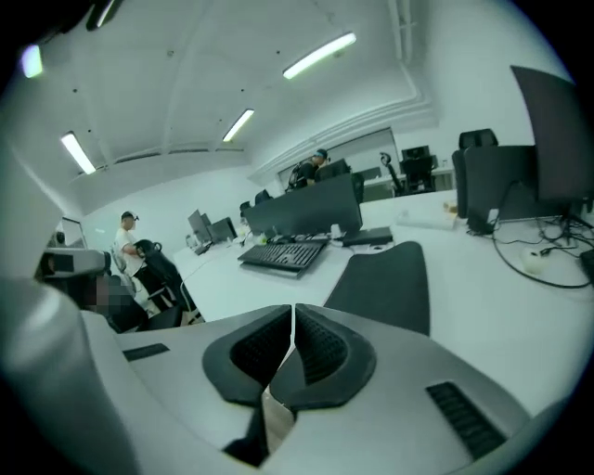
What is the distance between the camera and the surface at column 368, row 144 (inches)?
Maybe 107.2 in.
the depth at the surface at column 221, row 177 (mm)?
3891 mm.
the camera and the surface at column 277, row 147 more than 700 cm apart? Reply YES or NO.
NO.
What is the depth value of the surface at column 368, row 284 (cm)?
Maybe 30.7 cm.
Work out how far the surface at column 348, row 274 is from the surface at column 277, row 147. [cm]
I'd say 423.7 cm.
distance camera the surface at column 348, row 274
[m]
Depth: 0.369 m.
